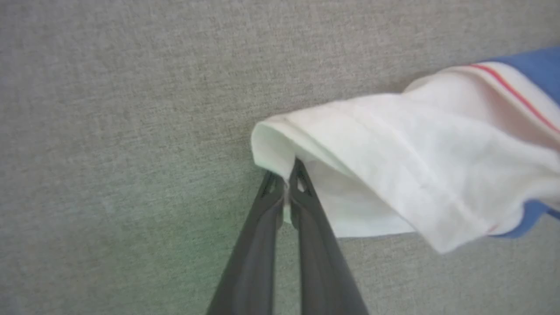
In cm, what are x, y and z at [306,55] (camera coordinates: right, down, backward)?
(1.2, -4.3, -9.8)

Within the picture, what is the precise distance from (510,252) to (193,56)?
0.212 meters

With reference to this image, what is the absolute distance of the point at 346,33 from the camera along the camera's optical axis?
0.327 ft

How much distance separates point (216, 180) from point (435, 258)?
0.415 feet

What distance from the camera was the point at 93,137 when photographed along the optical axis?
0.089 meters

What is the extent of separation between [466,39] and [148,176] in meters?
0.173

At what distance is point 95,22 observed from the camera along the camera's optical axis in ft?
0.287

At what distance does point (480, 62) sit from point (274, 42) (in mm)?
109

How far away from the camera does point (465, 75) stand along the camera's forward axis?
0.103m

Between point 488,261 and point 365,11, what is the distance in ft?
0.527

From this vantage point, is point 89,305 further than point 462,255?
No

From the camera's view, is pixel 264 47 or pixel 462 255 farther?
pixel 462 255

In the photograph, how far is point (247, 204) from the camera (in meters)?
0.098

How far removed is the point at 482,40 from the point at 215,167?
0.154 meters

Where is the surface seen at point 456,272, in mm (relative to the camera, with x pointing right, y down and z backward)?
(104, 73, -118)

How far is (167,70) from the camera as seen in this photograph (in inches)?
3.59

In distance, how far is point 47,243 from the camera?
89 millimetres

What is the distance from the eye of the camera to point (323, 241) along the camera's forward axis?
62 millimetres

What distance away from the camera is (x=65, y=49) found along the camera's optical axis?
0.086 m

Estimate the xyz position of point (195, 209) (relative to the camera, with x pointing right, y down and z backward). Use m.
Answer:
(-0.038, 0.028, -0.096)

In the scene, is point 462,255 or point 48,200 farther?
point 462,255
